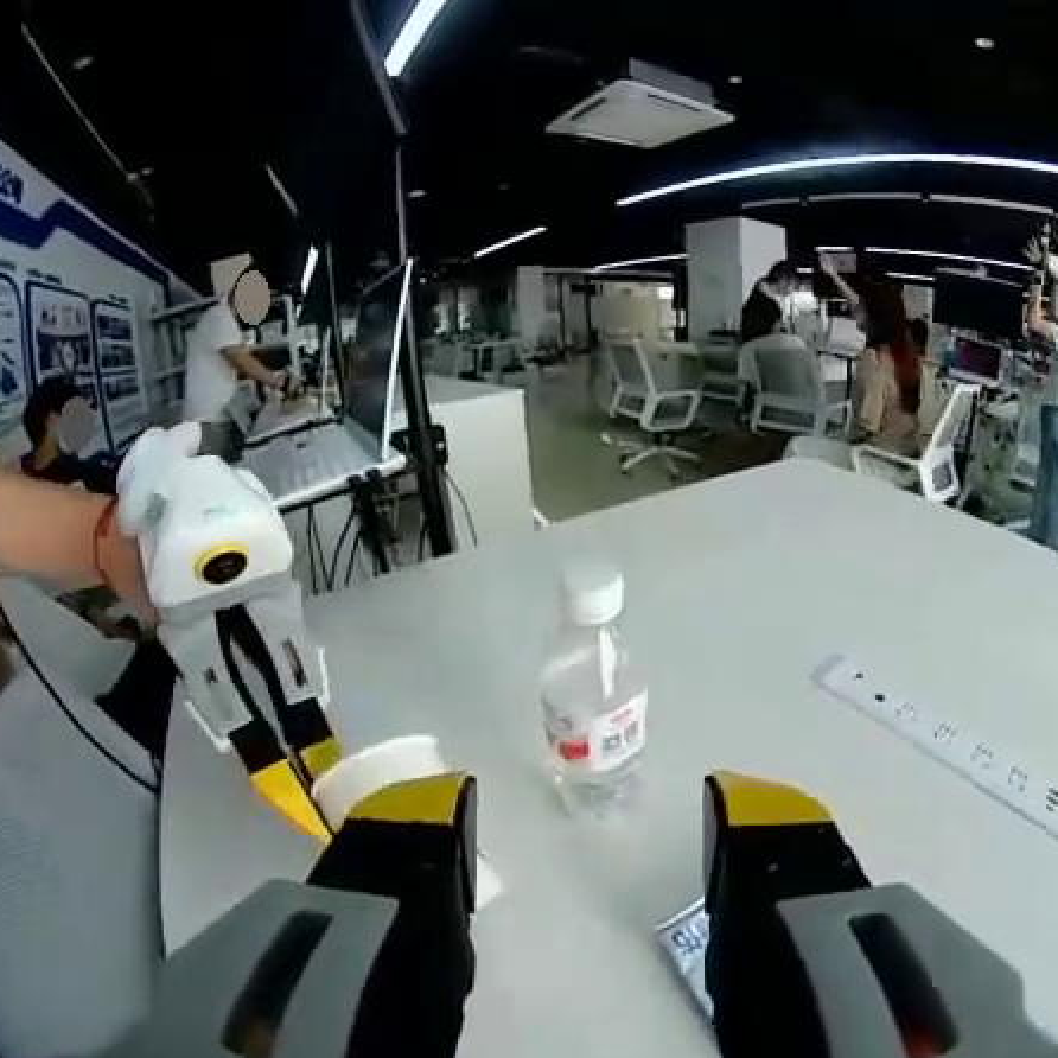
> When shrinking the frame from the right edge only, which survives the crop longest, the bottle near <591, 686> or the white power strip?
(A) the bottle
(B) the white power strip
A
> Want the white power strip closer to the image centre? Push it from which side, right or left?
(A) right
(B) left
A
